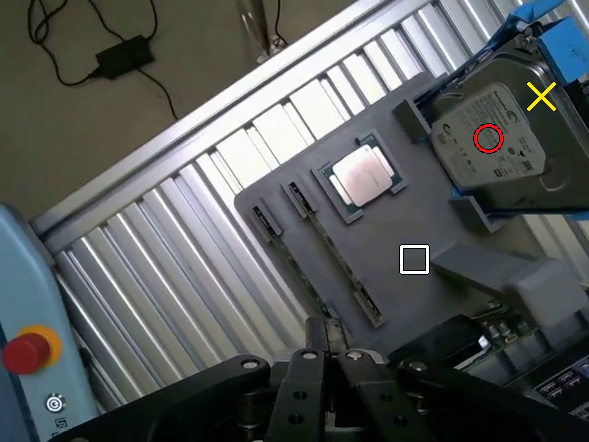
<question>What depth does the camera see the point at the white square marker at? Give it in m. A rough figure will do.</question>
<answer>0.32 metres</answer>
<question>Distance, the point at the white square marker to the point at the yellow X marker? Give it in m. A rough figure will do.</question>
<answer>0.17 metres</answer>
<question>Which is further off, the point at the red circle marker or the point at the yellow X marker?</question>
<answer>The point at the red circle marker</answer>
